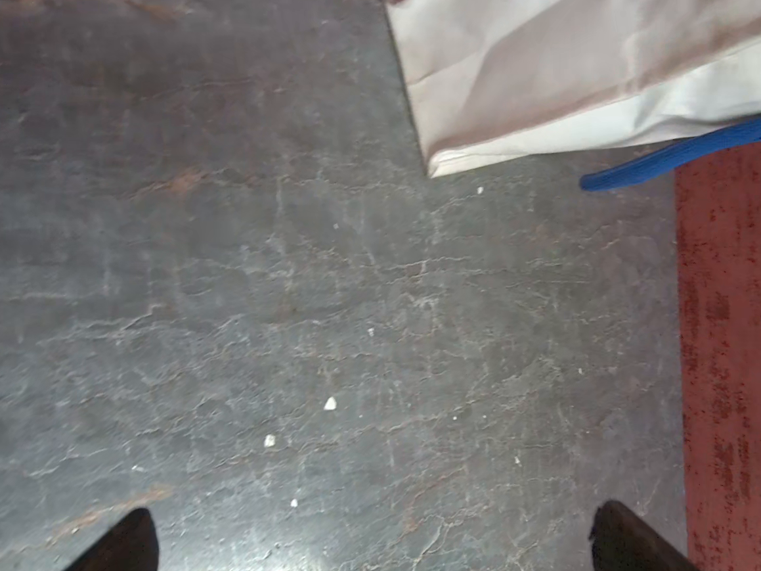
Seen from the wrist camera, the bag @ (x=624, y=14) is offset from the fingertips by 6 in right.
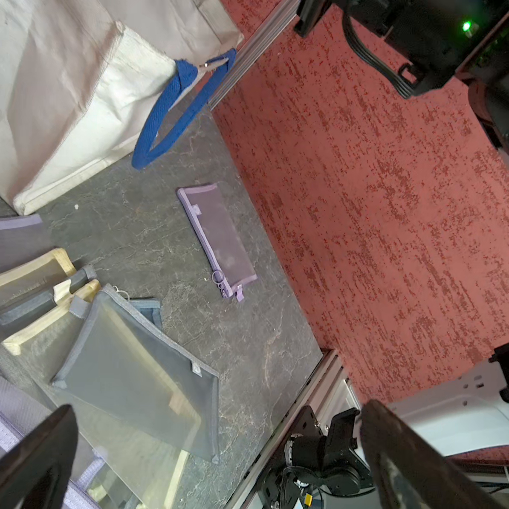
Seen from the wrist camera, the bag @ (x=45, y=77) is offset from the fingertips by 6 in left.
